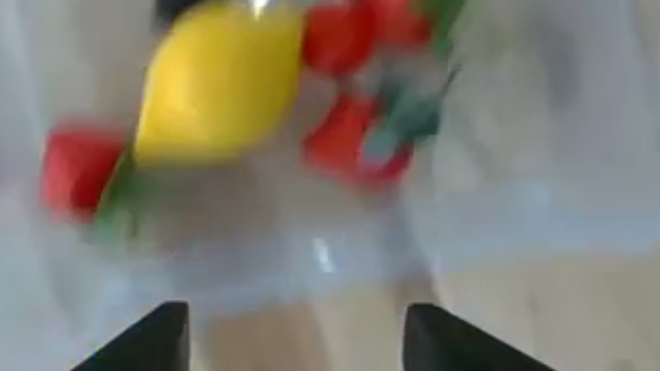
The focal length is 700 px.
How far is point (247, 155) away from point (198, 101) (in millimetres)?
41

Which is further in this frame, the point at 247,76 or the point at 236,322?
the point at 236,322

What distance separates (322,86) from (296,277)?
0.07 metres

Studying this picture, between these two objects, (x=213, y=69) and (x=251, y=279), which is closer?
(x=213, y=69)

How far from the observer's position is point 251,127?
0.21 m

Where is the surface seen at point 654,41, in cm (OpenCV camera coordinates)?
(10.6, -4.7, 24.4)

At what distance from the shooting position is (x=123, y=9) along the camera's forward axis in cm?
23.4

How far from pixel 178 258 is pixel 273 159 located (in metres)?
0.05

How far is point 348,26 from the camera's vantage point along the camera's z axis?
0.708 feet

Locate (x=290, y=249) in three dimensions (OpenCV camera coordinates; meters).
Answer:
(-0.015, 0.023, 0.242)

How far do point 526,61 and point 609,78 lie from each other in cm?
2.8

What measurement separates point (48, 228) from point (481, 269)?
15.3 cm

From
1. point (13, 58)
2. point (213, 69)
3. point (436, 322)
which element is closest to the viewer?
point (436, 322)

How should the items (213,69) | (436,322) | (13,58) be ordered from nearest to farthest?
(436,322)
(213,69)
(13,58)

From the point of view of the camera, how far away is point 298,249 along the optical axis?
24.3cm

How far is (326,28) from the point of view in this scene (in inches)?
8.48

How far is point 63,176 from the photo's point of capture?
0.689ft

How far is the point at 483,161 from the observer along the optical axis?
244mm

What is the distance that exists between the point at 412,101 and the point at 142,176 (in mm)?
95

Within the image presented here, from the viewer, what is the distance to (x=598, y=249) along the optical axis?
0.25 metres

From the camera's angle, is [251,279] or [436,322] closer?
[436,322]

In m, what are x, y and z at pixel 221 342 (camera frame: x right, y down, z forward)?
(-0.039, 0.056, 0.244)

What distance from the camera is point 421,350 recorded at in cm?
9.9
